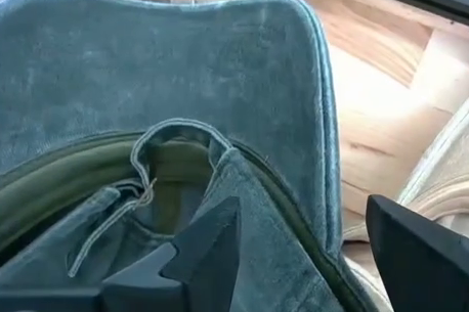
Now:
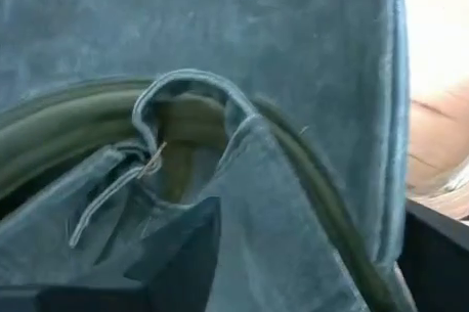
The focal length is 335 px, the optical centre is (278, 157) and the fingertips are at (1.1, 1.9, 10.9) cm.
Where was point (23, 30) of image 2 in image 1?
[41, 99]
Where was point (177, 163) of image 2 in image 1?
[166, 200]
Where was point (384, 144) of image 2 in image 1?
[322, 158]
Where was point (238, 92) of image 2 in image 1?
[217, 133]
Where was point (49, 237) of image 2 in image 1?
[50, 270]
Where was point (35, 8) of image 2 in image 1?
[51, 83]
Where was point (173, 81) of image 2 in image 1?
[166, 127]
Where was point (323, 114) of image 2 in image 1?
[279, 145]
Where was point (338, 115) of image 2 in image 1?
[290, 144]
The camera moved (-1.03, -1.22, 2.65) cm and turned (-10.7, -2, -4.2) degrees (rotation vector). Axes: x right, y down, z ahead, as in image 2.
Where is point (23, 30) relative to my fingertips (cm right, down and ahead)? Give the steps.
Same point in image 1: (41, 99)
Lens distortion: too large to triangulate
Depth ≈ 14.5 cm
Right of the camera ≈ -11.2 cm
Down from the camera ≈ -5.6 cm
From the fingertips = (right, down, depth) - fingertips = (-11.2, -5.6, 14.5) - (1.1, 1.9, 10.9) = (-12.3, -7.5, 3.6) cm
Would the fingertips close on that exact spot? no
